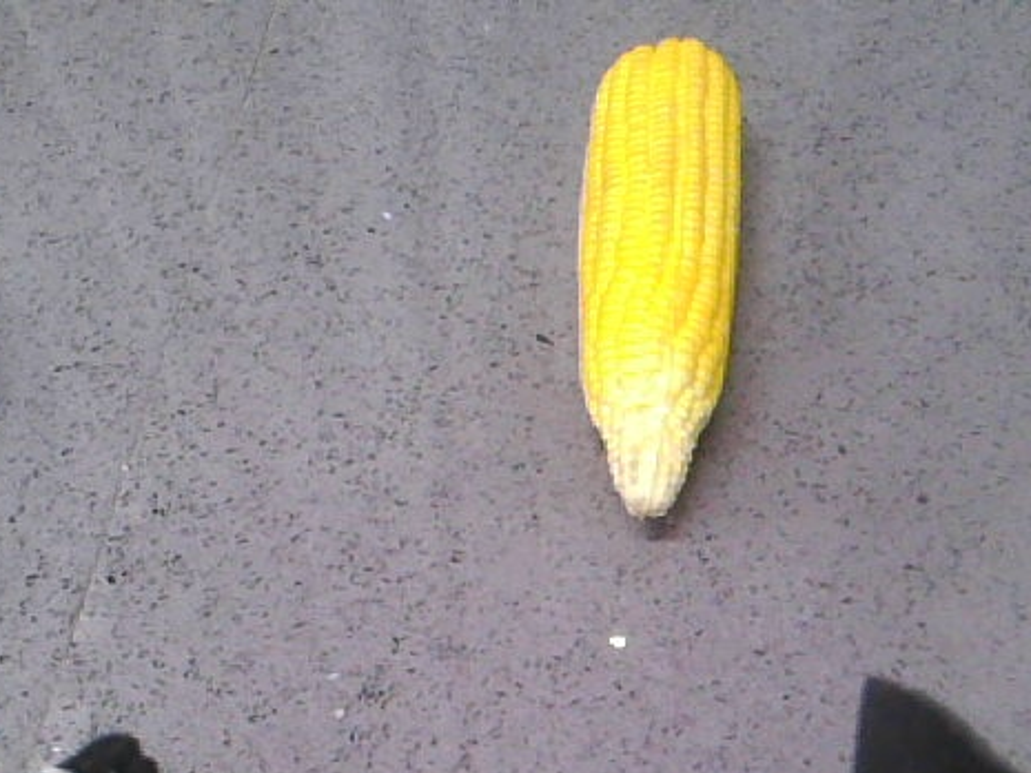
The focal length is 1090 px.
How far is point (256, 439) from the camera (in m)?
0.333
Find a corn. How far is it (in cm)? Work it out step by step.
Location: (666, 122)
Edges: (580, 276), (736, 281)
Size in the image = sqrt((736 - 580)^2 + (281 - 276)^2) = 156 px
Physical size: about 4.5 cm
Distance = focal length * physical size / size in the image = 1090 * 4.5 / 156 = 31.4 cm
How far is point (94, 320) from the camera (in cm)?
36.1
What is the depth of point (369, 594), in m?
0.302
